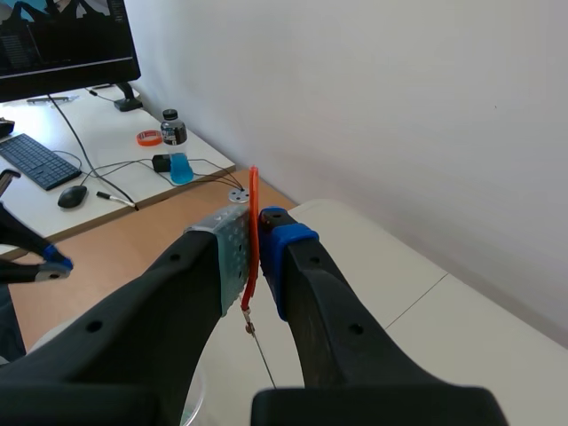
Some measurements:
Q1. Depth of the orange handle at (254, 226) from the viewer (inches)?
A1. 4.9 in.

Q2. Find the distance between the surface at (20, 159) and the camera. Measure in inches.
A2. 43.8 in.

Q3. what depth is the surface at (324, 64) at
Measure in inches.
A3. 29.2 in.

Q4. How far off is the surface at (300, 281) from whoever took this picture (inches)?
A4. 3.4 in.

Q5. what is distance of the surface at (181, 20) to the camera
Measure in inches.
A5. 43.5 in.

Q6. Which is at less depth: the surface at (390, 78) or the surface at (434, 303)?
A6. The surface at (434, 303).

Q7. Find the real distance, not the image one, between the orange handle at (254, 226) and the surface at (324, 64). Measure in inches.
A7. 27.6 in.

Q8. Is the surface at (426, 242) out past 60 in from the camera? (yes/no)
A8. No.

